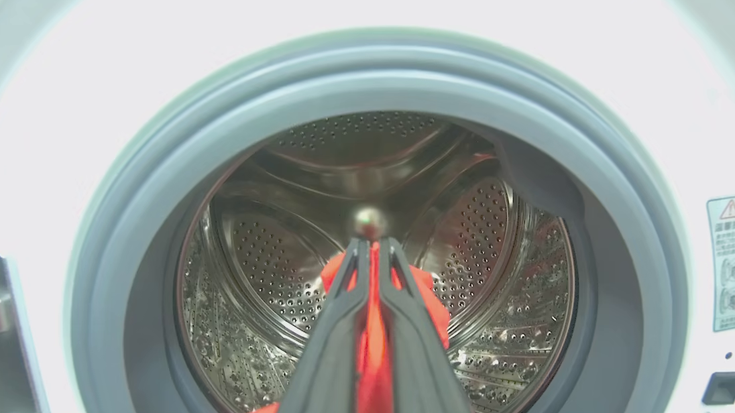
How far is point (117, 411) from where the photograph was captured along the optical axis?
0.548ft

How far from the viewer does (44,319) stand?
0.502 feet

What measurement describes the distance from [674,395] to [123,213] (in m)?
0.286

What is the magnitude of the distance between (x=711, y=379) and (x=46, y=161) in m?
0.337

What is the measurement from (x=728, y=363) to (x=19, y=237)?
348 millimetres

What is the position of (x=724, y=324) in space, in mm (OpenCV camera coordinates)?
(175, 58, 150)

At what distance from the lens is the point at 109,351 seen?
16.2 cm

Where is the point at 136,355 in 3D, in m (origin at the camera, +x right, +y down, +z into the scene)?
(-0.127, 0.082, 0.180)

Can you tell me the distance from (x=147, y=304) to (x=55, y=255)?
5.4 cm

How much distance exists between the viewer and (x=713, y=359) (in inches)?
6.20

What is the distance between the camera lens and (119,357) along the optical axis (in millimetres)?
165

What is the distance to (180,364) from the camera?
22.2cm

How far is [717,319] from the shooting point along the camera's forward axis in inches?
5.98

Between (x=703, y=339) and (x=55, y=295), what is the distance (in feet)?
1.042

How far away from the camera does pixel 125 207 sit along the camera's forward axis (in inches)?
5.44

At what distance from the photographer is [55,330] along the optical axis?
155 millimetres

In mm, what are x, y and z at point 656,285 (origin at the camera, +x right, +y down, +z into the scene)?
(137, 38, 150)
